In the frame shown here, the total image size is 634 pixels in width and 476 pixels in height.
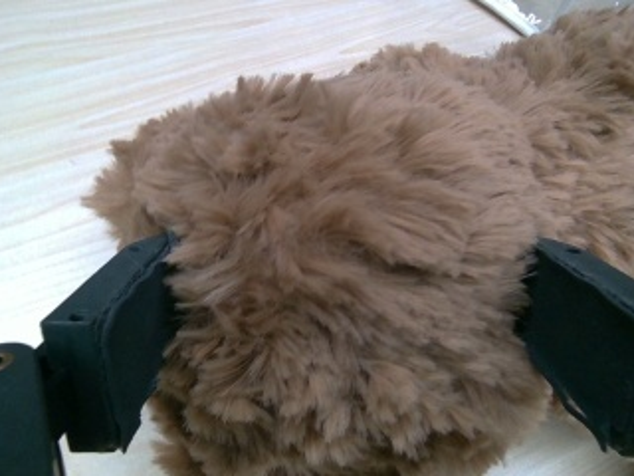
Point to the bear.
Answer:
[345,199]

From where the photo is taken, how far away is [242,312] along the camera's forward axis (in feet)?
0.277

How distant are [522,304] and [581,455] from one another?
0.133 metres

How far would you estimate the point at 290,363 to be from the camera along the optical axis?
84 mm

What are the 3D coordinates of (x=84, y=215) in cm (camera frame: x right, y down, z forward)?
(-12.3, -1.2, 22.3)

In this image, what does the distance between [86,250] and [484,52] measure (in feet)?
0.963

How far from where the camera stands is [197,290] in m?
0.085

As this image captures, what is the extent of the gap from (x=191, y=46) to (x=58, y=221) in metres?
0.156

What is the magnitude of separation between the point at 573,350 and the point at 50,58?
13.41 inches

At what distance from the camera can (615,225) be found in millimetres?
104

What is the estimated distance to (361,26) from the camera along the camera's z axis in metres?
0.322

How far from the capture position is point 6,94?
26.7cm

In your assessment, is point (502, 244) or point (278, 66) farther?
point (278, 66)

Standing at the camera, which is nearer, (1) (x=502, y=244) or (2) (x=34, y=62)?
(1) (x=502, y=244)

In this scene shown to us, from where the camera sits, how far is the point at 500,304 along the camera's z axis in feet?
0.293

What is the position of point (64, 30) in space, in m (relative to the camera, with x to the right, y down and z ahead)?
(-0.181, -0.149, 0.303)

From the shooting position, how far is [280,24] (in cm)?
31.9
